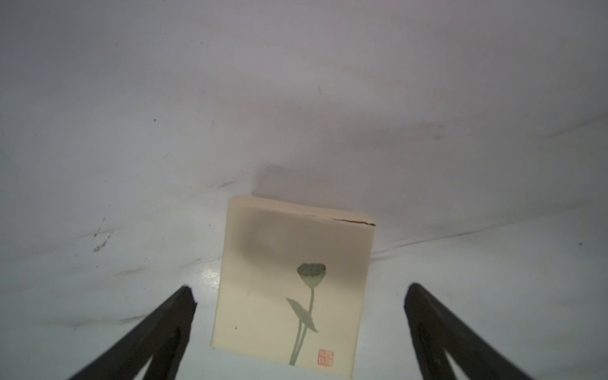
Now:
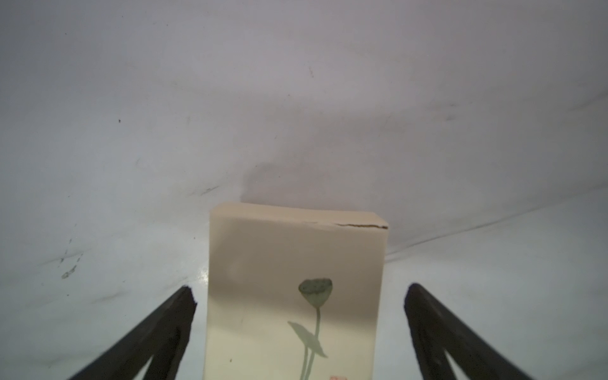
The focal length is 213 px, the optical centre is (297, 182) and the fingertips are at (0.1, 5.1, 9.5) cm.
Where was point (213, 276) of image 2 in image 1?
[225, 256]
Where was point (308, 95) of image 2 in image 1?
[315, 109]
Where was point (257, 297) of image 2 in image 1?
[263, 274]
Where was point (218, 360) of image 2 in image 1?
[227, 323]
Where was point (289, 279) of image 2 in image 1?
[289, 262]
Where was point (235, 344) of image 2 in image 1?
[242, 312]
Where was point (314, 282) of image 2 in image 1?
[310, 266]
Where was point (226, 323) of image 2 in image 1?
[235, 295]
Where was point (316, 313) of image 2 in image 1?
[311, 292]
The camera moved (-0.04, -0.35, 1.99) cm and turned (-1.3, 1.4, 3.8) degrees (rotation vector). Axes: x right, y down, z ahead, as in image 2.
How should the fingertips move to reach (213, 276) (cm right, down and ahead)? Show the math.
In image 1: (225, 256)
Lens distortion: small
Corrected for the turn = (225, 256) rotated by (1.3, -1.4, -3.8) degrees = (225, 256)
Parallax in y = 256 − 276 = -20 px
Pixels from centre = 256 − 182 = 74 px
Depth = (focal length × move down − pixels from centre × move ahead) ÷ parallax = (213 × (-0.35) − 74 × 1.99) ÷ (-20) = (-74.55 − 147.26) ÷ (-20) = -221.81 ÷ (-20) = 11.1 cm
Right of the camera ≈ -4.4 cm
Down from the camera ≈ 4.6 cm
Offset = (right, down, depth) − fingertips = (-4.4, 4.6, 11.1) − (0.1, 5.1, 9.5) = (-4.5, -0.5, 1.6) cm
If I closed now, would that point be between the fingertips? no
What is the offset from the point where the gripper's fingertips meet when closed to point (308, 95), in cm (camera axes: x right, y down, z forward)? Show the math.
In image 1: (315, 109)
Lens distortion: small
Corrected for the turn = (315, 109) rotated by (1.3, -1.4, -3.8) degrees = (305, 103)
Parallax in y = 103 − 95 = 8 px, too small to triangulate
Estimated depth ≈ 13.5 cm
Right of the camera ≈ 0.7 cm
Down from the camera ≈ -5.2 cm
Offset = (right, down, depth) − fingertips = (0.7, -5.2, 13.5) − (0.1, 5.1, 9.5) = (0.6, -10.3, 4.0) cm
If I closed now, would that point be between the fingertips? no
